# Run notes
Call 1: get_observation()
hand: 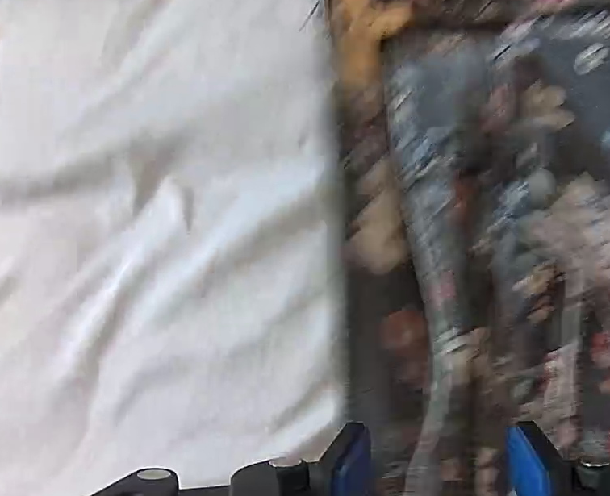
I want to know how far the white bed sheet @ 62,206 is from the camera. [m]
0.219 m
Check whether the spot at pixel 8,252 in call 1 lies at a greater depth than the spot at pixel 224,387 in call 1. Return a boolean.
true
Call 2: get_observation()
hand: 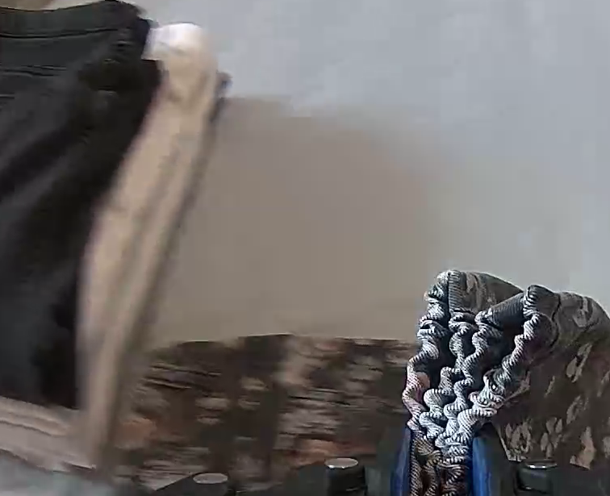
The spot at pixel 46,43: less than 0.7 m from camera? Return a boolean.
true
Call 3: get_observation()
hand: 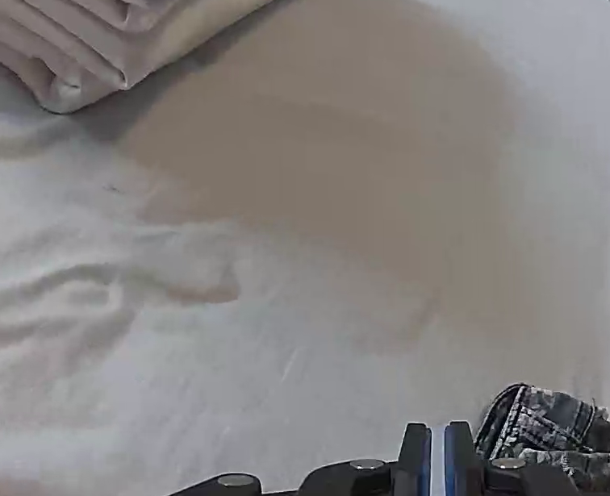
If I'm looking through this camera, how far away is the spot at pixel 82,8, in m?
0.275 m
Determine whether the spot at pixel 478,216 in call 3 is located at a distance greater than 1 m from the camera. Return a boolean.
false
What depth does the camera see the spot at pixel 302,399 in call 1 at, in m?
0.182 m
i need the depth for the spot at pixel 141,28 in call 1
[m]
0.235 m
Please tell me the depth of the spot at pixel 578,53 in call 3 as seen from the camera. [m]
0.705 m
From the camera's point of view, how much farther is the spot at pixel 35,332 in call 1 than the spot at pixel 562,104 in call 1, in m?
0.027 m
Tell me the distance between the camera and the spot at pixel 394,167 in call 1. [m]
0.191 m
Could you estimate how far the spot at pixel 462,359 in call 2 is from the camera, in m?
0.133 m
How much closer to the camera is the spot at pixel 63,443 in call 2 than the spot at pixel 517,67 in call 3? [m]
0.295 m
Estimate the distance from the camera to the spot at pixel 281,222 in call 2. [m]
0.464 m
